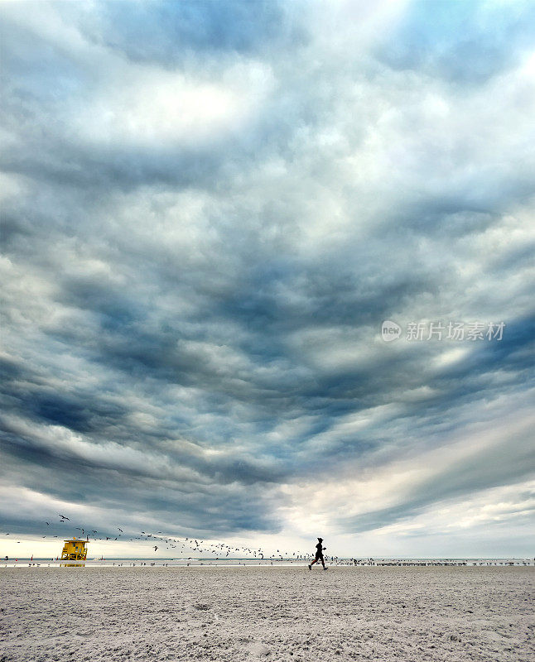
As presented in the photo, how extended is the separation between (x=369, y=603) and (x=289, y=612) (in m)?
3.69

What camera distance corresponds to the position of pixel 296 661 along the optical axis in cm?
904

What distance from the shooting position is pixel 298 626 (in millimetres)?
12188

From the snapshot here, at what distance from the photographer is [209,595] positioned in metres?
19.5

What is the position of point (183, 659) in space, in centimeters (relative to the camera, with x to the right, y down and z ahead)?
(-183, 716, 936)

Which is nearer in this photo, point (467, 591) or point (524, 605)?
point (524, 605)

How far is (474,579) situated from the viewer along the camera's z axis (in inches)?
1110

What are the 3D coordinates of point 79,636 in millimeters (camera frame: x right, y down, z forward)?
(-4997, 8152, 11430)

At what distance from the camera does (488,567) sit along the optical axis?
5241cm

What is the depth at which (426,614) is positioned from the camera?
1395cm

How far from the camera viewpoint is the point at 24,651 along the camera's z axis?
10047mm

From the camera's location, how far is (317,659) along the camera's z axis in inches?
359

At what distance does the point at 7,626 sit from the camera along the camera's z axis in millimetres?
12734

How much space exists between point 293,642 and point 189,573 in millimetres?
32854

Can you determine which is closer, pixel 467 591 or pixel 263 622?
pixel 263 622

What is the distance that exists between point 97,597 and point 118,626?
24.7 feet

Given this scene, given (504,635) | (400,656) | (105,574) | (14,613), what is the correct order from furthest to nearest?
(105,574) > (14,613) > (504,635) > (400,656)

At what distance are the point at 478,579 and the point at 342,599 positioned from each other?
1618cm

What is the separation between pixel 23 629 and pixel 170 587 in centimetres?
1223

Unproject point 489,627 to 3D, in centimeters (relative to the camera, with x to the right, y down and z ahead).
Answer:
(621, 832, 1202)

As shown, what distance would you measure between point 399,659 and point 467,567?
51.8m

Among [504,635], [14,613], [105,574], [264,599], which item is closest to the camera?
[504,635]

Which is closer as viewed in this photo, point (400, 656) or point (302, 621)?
point (400, 656)
